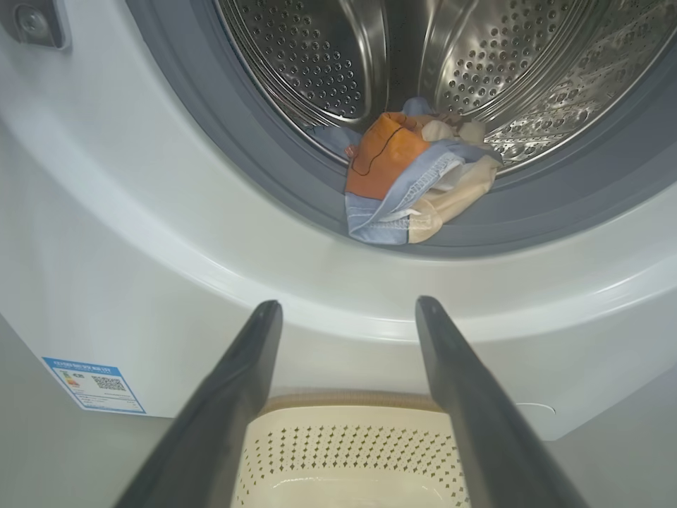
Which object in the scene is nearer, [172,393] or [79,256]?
[79,256]

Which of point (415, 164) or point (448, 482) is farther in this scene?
point (448, 482)

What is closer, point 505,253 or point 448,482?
point 505,253

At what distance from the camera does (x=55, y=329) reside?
0.264 m

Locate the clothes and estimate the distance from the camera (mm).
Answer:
(411, 186), 196 mm

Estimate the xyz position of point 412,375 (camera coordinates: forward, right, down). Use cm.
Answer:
(30.4, 6.7, 10.8)

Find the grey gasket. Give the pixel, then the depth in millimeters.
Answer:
(245, 151), 180 millimeters

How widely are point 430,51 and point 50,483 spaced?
63.8 centimetres

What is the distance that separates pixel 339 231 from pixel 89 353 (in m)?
0.232

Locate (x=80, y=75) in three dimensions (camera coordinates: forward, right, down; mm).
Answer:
(154, -116, -81)

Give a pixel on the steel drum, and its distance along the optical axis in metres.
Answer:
(330, 50), 0.430 metres

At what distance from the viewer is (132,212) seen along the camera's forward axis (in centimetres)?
19.7

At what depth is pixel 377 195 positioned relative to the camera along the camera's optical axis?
0.208m

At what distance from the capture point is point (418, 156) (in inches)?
7.99

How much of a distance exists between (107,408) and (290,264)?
0.281 m

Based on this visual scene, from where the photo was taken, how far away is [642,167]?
18.2 centimetres

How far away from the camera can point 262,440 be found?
12.39 inches

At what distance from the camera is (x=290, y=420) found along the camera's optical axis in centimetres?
30.9

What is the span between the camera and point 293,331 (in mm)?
257

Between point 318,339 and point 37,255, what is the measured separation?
0.612 ft
